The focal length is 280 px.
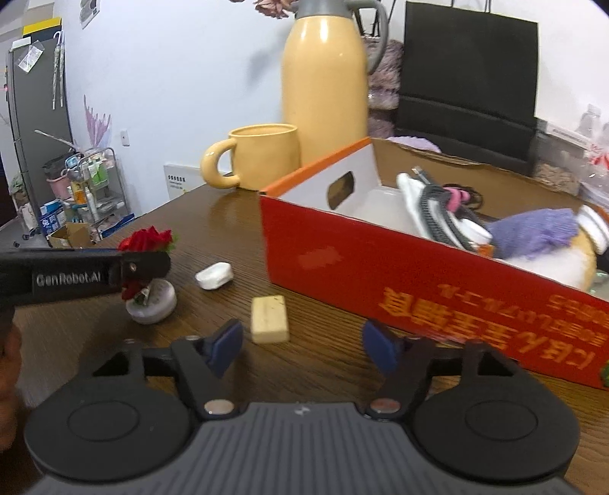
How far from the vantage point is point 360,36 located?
33.4 cm

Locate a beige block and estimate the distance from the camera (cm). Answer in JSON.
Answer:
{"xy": [269, 319], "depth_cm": 17.0}

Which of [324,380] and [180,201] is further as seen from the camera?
[180,201]

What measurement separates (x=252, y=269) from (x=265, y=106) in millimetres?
664

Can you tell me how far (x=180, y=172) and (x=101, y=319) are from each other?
1.022 m

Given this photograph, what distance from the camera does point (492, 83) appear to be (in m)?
0.337

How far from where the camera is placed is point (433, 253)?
13.1 cm

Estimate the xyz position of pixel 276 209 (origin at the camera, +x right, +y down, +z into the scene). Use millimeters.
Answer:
(-17, -27, 172)

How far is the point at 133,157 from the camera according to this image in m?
1.230

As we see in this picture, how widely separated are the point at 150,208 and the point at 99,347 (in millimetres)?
1408

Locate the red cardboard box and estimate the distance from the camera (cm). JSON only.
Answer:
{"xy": [381, 267], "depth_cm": 15.3}

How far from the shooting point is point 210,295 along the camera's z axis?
0.206 m

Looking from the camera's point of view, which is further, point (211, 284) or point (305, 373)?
point (211, 284)

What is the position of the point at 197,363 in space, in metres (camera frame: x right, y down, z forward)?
(-0.031, 0.031, 0.074)

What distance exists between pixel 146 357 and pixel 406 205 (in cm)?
19.9

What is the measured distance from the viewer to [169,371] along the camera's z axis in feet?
0.257

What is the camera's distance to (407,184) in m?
0.218

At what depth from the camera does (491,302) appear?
0.412 ft

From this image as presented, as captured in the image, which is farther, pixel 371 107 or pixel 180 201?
pixel 371 107

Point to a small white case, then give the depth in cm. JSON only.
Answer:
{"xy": [214, 275], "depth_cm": 20.4}
